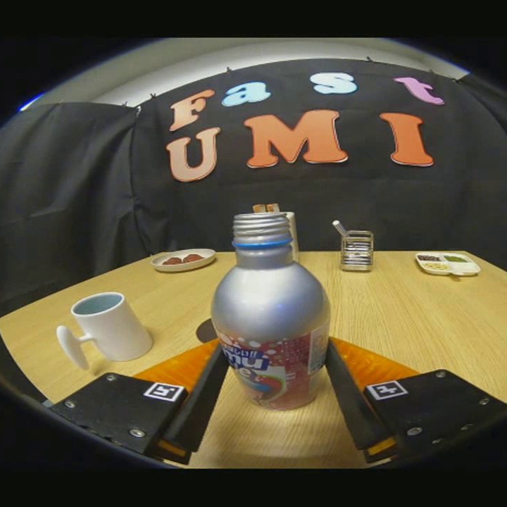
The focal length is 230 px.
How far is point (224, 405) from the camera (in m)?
0.171
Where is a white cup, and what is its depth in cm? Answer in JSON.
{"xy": [108, 327], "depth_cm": 21.2}
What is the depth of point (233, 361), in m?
0.123
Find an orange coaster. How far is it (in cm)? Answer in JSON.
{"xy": [369, 362], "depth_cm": 10.8}
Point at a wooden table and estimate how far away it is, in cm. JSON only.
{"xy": [446, 317], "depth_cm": 26.7}
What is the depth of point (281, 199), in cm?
83.1
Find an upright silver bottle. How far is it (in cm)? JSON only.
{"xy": [270, 310], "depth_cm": 10.3}
